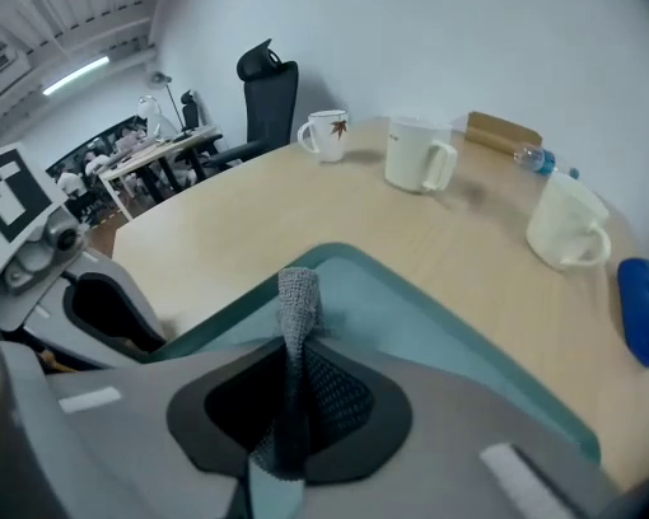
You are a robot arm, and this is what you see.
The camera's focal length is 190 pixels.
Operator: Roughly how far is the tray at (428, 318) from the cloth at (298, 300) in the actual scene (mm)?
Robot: Around 109 mm.
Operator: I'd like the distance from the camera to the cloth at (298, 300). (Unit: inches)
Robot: I'd say 4.4 in.
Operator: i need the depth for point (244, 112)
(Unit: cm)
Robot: About 127.6 cm.
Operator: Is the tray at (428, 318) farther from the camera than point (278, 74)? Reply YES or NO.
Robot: NO
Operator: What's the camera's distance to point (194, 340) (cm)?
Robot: Roughly 13.1 cm from the viewpoint.
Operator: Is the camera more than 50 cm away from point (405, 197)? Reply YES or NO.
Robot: NO
